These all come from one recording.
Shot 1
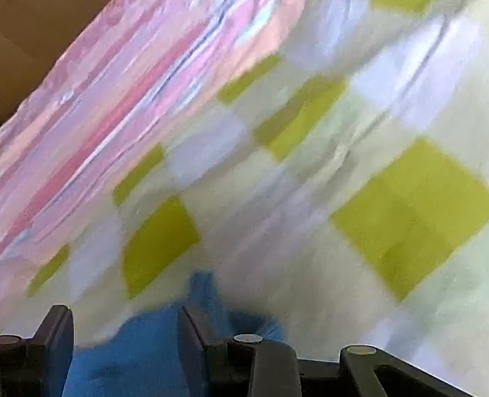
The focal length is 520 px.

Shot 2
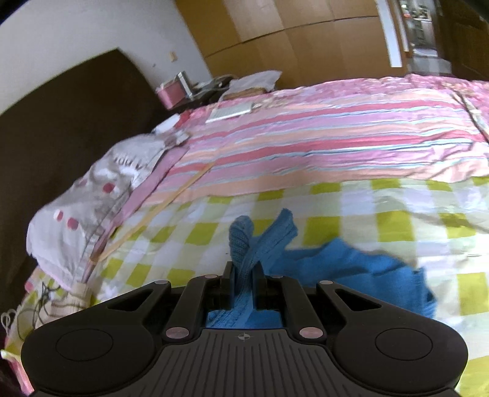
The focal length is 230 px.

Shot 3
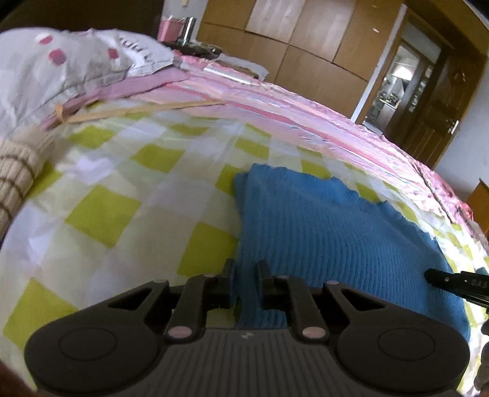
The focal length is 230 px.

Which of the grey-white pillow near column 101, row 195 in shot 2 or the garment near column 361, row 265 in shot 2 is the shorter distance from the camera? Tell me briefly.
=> The garment, I think.
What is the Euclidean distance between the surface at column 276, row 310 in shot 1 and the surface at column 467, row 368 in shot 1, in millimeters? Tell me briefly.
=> roughly 87 mm
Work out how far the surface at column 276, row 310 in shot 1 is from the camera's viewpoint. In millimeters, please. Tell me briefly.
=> 211 mm from the camera.
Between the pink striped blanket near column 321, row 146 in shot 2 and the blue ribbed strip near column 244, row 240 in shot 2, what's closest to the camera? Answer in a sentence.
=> It looks like the blue ribbed strip is nearer.
